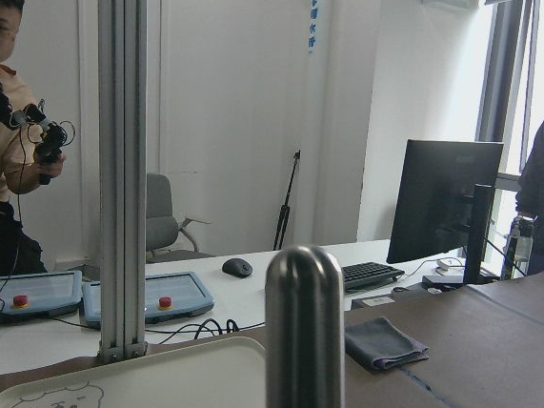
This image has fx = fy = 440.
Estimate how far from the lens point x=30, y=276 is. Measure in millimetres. 1166
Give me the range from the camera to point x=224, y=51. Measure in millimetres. 2655
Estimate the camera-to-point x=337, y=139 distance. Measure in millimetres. 2584
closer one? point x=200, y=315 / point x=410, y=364 point x=410, y=364
